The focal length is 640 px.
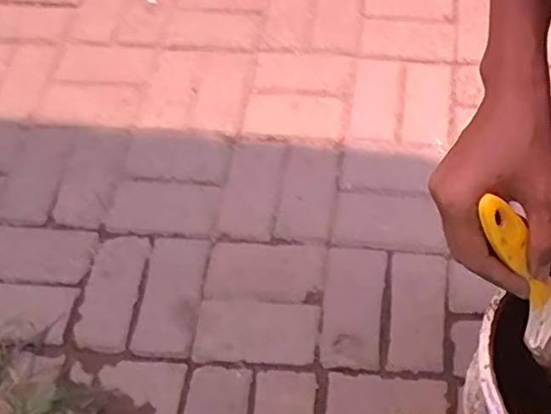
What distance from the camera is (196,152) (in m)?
1.319

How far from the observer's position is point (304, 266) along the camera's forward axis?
116.8 centimetres

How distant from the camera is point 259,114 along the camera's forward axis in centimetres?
132.4

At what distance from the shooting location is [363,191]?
3.965ft

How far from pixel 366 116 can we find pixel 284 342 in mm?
474

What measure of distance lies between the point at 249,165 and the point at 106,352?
0.415 metres

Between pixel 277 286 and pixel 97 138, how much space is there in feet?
1.688

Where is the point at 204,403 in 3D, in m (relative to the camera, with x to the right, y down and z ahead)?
(-0.109, 0.317, 1.101)

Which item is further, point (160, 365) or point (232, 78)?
point (232, 78)

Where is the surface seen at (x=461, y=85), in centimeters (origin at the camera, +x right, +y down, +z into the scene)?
(40.0, -26.1, 131.5)

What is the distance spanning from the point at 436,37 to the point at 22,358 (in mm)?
1013

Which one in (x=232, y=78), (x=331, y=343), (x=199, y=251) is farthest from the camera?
(x=232, y=78)

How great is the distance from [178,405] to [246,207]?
0.358m

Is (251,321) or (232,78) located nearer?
(251,321)

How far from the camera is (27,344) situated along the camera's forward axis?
46.83 inches

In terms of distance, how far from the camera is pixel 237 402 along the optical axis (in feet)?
3.583

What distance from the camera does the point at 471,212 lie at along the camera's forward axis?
0.366 m

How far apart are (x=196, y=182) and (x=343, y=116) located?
0.321m

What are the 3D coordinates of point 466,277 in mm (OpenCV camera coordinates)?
(340, 126, 1106)

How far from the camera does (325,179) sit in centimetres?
123.4

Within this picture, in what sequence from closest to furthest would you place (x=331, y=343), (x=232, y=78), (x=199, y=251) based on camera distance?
(x=331, y=343)
(x=199, y=251)
(x=232, y=78)

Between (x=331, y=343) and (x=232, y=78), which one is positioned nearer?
(x=331, y=343)

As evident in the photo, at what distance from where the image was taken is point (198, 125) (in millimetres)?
1348
